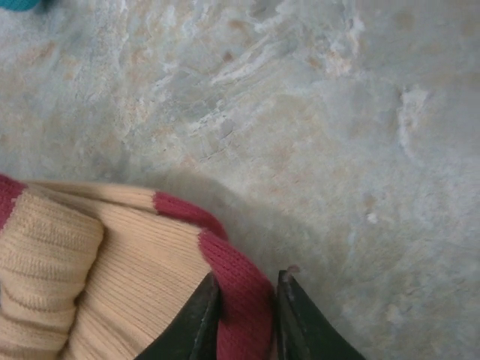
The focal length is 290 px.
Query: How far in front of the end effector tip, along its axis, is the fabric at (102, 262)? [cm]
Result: approx. 2 centimeters
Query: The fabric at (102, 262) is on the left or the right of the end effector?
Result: left
